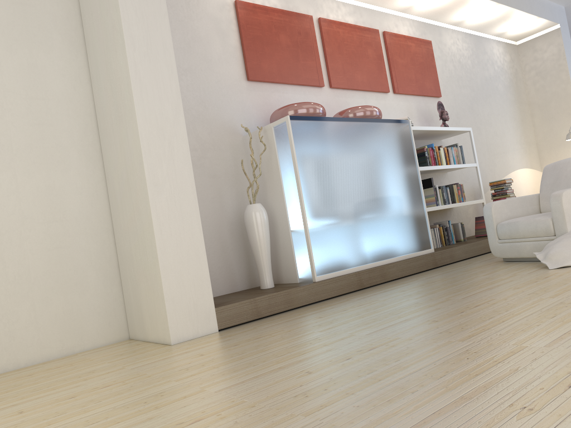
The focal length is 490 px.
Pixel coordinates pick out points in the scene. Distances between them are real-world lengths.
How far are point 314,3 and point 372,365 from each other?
459 centimetres

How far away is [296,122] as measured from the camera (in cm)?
416

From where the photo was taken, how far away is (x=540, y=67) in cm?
828

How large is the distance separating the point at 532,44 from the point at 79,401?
8783 millimetres

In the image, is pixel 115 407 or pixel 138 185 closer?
pixel 115 407

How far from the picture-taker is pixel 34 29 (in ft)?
11.9

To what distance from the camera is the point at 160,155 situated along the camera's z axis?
3.31 metres

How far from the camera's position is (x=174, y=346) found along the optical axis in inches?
123

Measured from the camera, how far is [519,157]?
26.3 ft

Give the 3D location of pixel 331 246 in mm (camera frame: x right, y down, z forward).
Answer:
(391, 272, 4200)

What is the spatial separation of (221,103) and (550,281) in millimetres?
3027

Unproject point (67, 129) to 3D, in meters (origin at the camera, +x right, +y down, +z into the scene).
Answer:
(-1.62, -0.63, 3.67)

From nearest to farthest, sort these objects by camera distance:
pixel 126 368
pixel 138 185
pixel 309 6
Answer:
pixel 126 368, pixel 138 185, pixel 309 6

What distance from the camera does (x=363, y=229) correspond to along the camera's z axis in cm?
447

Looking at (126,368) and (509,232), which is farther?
(509,232)

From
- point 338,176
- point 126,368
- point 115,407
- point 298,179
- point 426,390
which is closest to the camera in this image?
point 426,390

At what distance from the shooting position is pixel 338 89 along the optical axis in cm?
554

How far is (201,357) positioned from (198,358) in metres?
0.02

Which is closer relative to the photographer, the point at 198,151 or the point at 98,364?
the point at 98,364

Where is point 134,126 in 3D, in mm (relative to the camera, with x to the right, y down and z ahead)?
(-1000, -582, 3277)

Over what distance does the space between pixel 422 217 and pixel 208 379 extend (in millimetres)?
3417

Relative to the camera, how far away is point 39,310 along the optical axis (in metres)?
3.38

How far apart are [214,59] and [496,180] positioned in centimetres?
432
